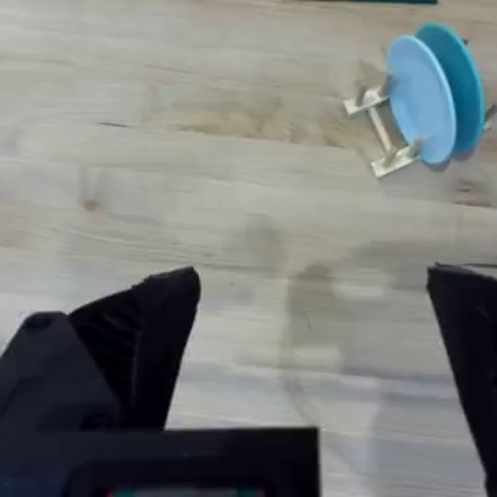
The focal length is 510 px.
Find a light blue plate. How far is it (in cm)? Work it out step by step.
Pixel: (421, 102)
Edges: (406, 35), (435, 163)
Span in pixels = √((435 − 406)² + (163 − 35)²) = 131 px
Physical span ≈ 11.2 cm
Depth = focal length × physical span / span in pixels = 510 × 11.2 / 131 = 43.6 cm
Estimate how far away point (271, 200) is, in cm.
50.7
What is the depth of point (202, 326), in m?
0.50
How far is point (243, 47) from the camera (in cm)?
51.9
